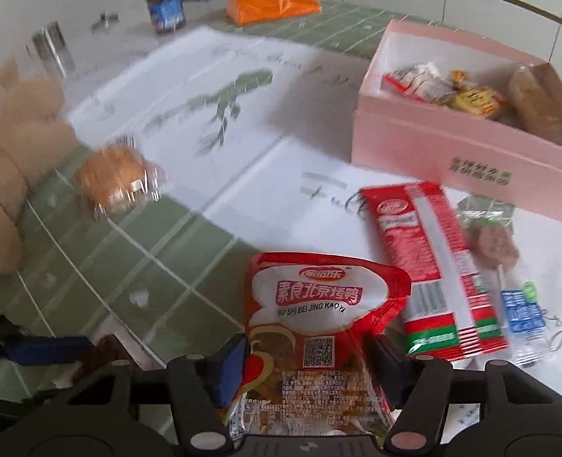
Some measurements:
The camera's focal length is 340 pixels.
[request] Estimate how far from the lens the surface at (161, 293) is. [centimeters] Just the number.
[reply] 21.7
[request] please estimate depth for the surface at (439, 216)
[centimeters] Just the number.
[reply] 21.7
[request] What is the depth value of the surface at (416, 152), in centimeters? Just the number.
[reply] 23.0
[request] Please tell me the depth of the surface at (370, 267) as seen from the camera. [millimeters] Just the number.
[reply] 141
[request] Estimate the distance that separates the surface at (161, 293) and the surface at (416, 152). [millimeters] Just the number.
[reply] 206
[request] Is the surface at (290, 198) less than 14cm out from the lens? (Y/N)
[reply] N
